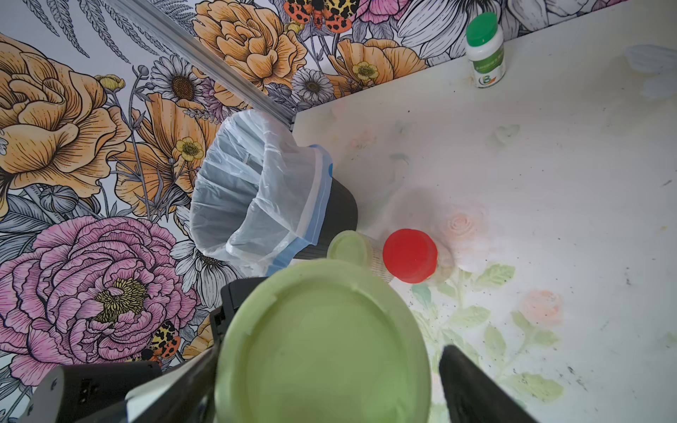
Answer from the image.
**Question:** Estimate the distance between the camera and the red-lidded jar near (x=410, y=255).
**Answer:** Estimated at 32.0 cm.

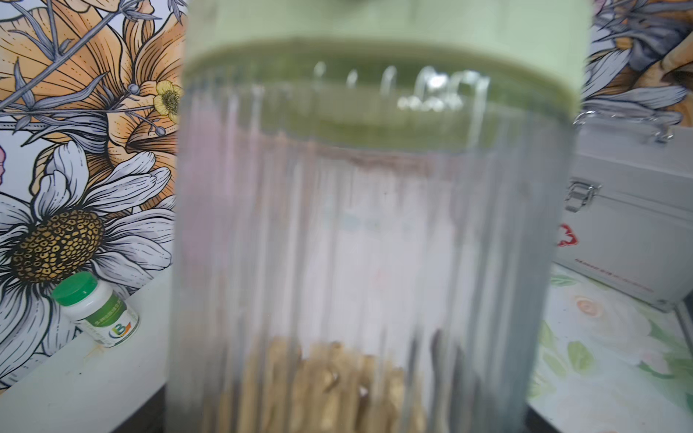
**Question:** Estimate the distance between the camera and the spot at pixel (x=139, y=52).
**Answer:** Estimated at 35.5 cm.

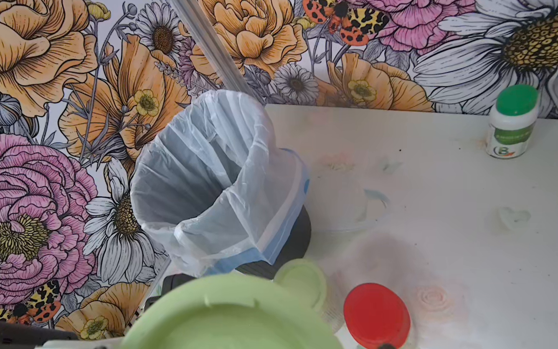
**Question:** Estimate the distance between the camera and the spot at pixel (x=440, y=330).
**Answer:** Estimated at 40.7 cm.

